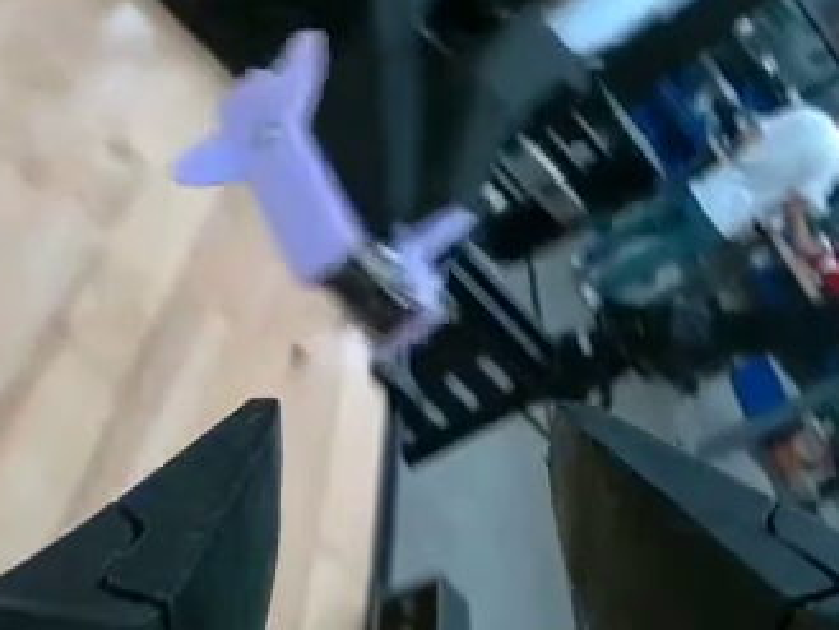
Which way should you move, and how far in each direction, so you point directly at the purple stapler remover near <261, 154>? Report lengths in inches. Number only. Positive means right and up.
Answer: (-0.8, 1.2)
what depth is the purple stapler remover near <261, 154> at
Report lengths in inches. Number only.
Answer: 4.9
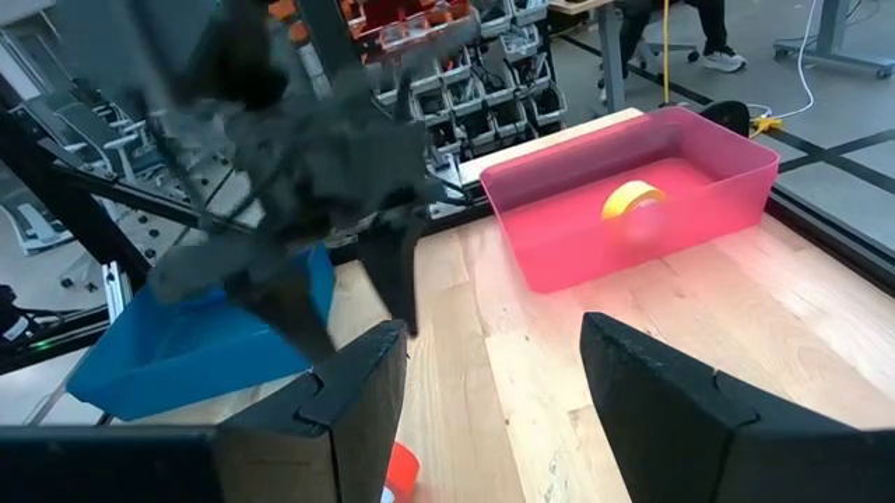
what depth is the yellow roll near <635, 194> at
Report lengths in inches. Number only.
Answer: 16.7
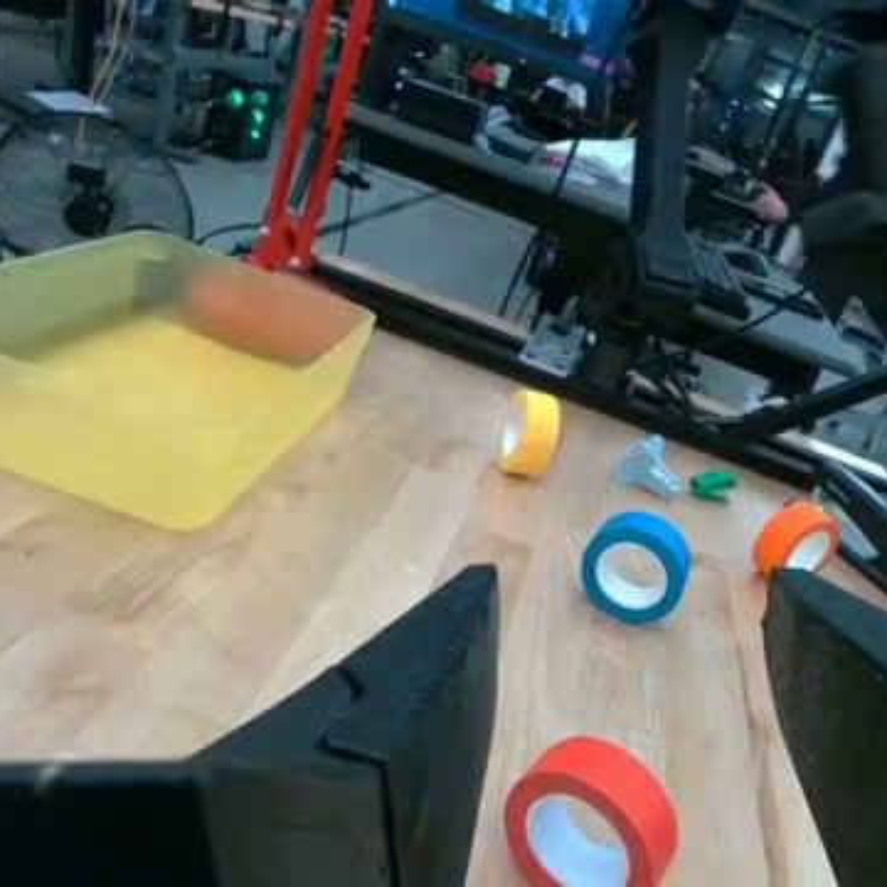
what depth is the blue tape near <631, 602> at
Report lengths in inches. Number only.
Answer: 18.7
